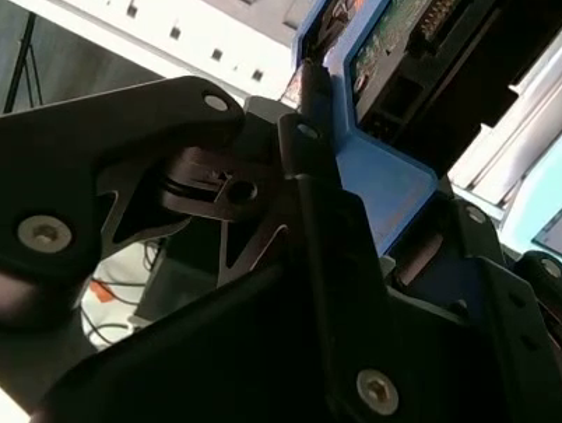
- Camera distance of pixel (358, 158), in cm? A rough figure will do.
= 13
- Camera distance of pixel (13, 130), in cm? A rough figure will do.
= 9
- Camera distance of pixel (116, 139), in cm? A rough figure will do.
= 9
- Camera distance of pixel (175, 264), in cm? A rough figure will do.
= 123
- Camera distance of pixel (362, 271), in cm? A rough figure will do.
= 9
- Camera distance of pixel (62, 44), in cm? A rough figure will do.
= 135
